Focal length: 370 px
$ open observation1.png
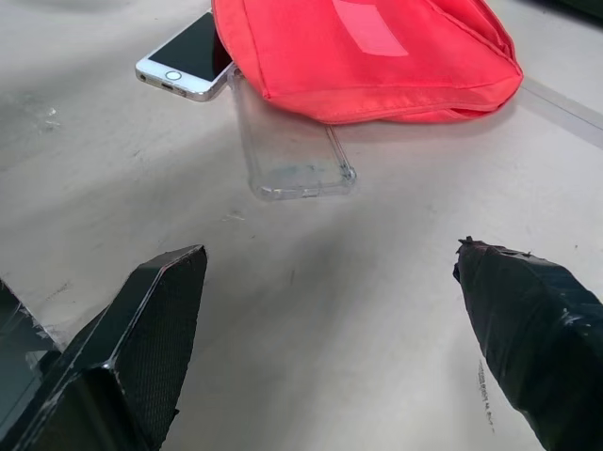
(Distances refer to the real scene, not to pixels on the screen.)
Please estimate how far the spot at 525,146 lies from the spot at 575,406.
Straight line: 25.6cm.
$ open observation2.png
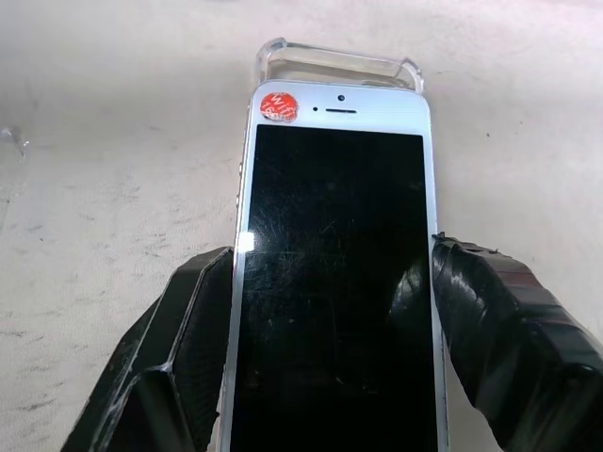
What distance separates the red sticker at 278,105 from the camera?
Approximately 11.1cm.
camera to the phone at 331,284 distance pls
Approximately 9.7cm.
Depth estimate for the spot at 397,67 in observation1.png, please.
Depth: 26.6cm.
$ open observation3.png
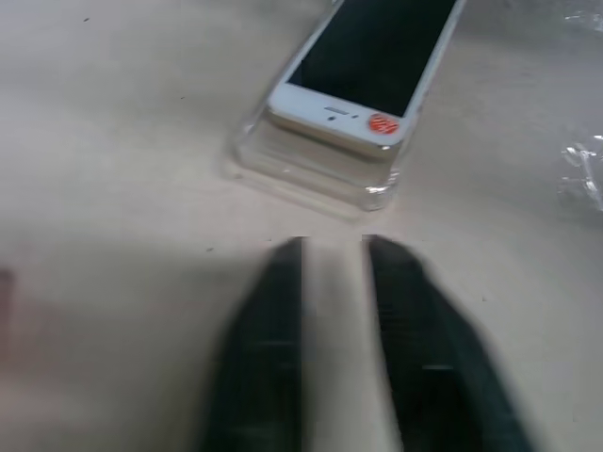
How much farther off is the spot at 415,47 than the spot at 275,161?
By about 2.4cm.
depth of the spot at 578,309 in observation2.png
12.3cm, roughly.
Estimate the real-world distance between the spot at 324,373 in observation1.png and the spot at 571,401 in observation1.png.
Straight line: 9.7cm.
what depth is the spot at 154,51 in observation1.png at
About 26.5cm from the camera.
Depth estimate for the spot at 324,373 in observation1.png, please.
The spot at 324,373 in observation1.png sits about 14.7cm away.
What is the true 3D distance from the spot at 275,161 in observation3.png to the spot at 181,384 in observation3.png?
Around 8.3cm.
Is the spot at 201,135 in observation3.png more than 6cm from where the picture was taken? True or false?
true
